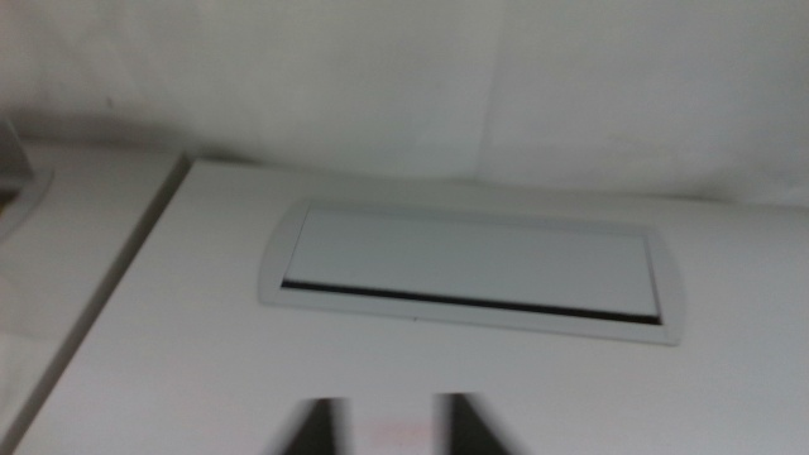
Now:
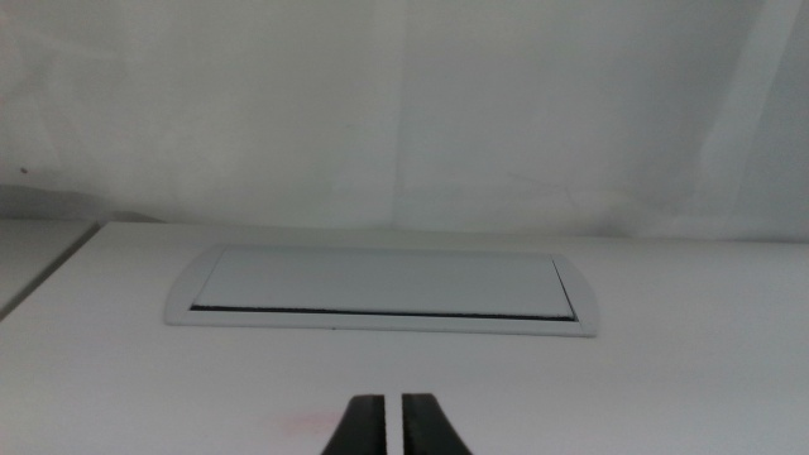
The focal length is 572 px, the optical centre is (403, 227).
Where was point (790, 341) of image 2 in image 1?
out of view
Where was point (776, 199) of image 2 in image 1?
out of view
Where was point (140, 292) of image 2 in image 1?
[233, 256]
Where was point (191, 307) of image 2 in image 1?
[282, 283]
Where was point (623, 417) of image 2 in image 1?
[693, 453]
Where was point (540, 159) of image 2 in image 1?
[648, 124]
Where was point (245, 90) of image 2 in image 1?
[326, 43]
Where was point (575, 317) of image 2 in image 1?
[660, 318]
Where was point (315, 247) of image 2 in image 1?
[396, 202]
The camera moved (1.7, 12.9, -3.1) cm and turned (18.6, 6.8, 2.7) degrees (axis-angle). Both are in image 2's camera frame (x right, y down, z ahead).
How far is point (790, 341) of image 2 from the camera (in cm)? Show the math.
Match in image 1: out of view, so can't triangulate
Depth by eye ≈ 40.6 cm
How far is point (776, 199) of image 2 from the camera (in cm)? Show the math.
Match in image 1: out of view, so can't triangulate
Depth by eye ≈ 55.2 cm
